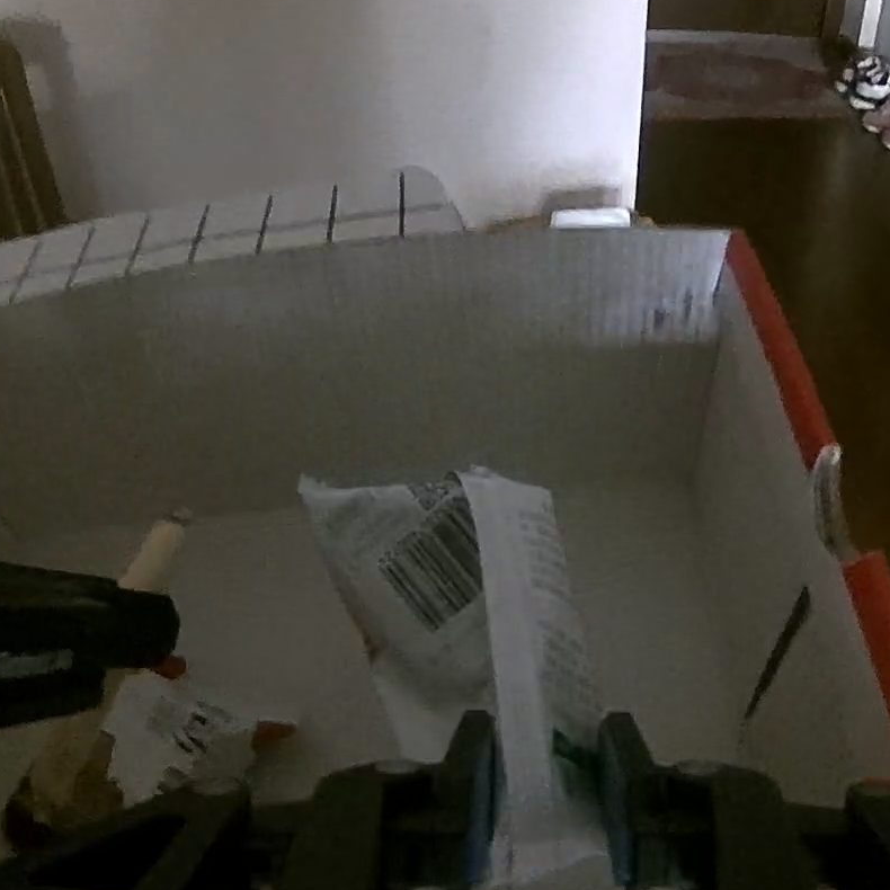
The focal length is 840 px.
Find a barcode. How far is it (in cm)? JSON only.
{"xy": [432, 567], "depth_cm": 16.9}
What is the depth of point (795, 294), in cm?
159.6
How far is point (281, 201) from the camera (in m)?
0.431
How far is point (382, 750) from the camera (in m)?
0.243
